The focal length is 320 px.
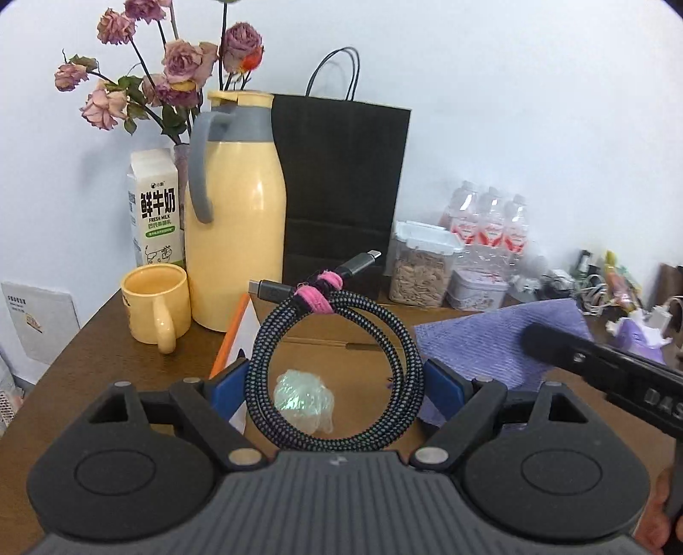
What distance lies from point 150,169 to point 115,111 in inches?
4.42

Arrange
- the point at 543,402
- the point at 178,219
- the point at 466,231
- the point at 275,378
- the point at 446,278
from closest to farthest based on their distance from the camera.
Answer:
1. the point at 543,402
2. the point at 275,378
3. the point at 178,219
4. the point at 446,278
5. the point at 466,231

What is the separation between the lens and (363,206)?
0.494m

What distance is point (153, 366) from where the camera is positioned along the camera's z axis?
33.2 centimetres

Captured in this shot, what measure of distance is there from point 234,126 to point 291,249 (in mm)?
243

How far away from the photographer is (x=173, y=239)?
1.516 feet

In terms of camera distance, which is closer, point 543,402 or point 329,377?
point 543,402

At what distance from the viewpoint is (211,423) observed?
0.072m

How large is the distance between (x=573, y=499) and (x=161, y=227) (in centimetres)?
53.1

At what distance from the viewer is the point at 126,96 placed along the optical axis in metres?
0.317

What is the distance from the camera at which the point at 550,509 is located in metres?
0.035

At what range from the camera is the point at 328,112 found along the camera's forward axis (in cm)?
43.6

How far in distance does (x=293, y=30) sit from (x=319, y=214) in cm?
36.4

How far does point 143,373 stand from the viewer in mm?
319

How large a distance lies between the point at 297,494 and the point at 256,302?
1.163 ft

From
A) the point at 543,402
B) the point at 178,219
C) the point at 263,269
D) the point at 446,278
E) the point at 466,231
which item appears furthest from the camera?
the point at 466,231

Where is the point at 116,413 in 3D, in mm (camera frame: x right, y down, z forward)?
(-69, 40, 75)

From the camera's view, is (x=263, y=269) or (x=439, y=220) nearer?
(x=263, y=269)

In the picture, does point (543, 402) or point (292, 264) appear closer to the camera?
point (543, 402)

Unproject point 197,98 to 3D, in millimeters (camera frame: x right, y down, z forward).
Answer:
(-196, -259, 353)

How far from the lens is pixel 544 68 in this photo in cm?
46.1

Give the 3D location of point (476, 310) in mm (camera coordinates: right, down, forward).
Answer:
(257, 46, 559)

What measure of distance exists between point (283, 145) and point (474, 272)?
0.415 m
